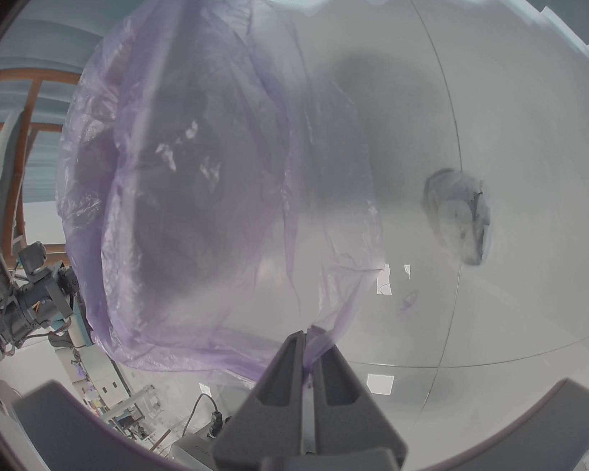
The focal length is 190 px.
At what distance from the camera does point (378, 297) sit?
0.757ft

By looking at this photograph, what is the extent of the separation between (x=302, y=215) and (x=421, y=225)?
6.07 inches

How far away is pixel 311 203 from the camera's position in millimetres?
239

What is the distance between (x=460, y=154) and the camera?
173 millimetres

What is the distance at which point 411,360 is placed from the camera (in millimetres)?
215

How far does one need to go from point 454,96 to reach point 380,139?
0.440ft

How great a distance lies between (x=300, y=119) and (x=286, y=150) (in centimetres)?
4.7

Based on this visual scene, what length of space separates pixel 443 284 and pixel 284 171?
257mm

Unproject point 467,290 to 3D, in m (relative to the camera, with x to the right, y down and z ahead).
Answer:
(0.221, 0.070, 0.176)

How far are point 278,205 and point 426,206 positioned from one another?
0.193 metres

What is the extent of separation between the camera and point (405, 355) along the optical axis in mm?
218

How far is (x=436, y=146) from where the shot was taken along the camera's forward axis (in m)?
0.185

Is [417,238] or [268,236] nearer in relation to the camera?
[417,238]

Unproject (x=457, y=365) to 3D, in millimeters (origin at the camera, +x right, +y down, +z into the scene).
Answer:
(246, 201, 183)

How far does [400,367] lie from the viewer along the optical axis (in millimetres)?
223

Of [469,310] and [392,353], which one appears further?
[392,353]

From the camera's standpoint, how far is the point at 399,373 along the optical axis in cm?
22.3

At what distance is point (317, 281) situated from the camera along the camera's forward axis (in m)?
0.242

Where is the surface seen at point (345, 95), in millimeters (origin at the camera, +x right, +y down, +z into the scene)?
(68, -198, 219)
